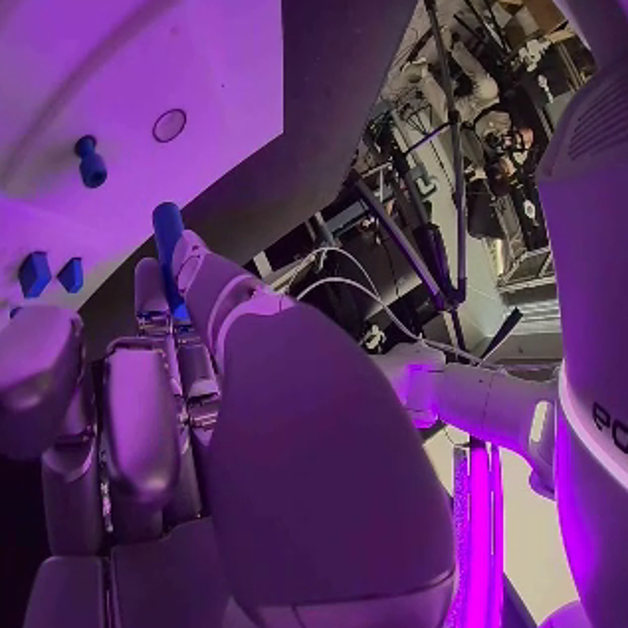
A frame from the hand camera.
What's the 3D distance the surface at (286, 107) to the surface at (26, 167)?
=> 20.2 cm
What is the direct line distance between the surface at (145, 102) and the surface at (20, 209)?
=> 8.6 cm
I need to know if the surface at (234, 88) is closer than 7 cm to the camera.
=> no
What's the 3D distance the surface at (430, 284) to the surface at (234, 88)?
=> 62.0 cm
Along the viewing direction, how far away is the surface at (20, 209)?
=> 8.2 cm
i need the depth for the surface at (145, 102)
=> 10.8 cm
